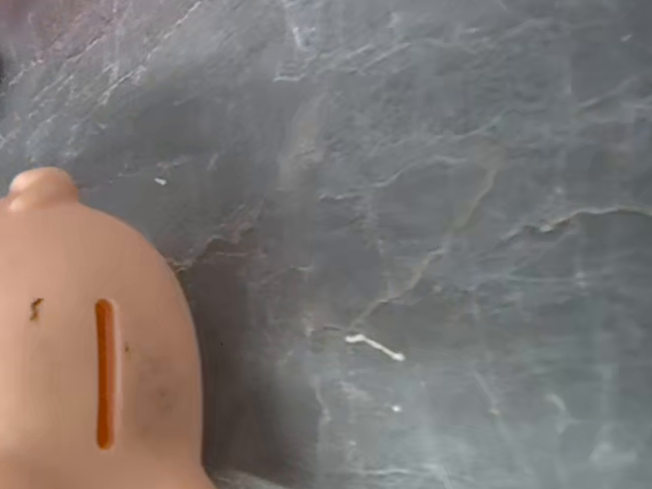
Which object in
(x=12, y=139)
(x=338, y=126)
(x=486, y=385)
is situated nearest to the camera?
(x=486, y=385)

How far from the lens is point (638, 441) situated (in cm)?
15.1

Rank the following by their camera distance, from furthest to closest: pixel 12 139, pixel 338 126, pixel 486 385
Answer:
pixel 12 139 → pixel 338 126 → pixel 486 385

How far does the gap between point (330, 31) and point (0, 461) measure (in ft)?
0.44

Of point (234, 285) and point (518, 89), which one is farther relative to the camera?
point (234, 285)

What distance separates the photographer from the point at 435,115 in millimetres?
176

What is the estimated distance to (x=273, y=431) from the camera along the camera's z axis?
7.68 inches

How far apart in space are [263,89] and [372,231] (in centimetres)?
5.4

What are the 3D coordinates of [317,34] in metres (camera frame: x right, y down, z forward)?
(-0.004, -0.054, 0.195)

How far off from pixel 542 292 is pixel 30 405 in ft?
0.36

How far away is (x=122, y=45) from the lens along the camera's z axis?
9.49 inches

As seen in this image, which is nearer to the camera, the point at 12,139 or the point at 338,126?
the point at 338,126

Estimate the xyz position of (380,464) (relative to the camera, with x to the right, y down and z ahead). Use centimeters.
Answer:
(1.1, 5.1, 17.8)

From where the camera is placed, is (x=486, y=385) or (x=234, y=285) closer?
(x=486, y=385)

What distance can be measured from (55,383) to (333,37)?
4.50 inches

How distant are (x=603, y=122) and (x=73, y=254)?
0.370ft

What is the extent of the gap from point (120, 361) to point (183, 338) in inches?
0.93

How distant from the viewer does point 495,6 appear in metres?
0.17

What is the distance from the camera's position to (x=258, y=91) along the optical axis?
20.5 centimetres

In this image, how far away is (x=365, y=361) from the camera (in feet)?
0.60

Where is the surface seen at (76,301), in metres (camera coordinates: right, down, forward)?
(-0.056, 0.012, 0.144)

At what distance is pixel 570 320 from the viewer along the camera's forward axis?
0.519 feet

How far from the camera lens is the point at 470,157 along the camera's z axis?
0.562 feet
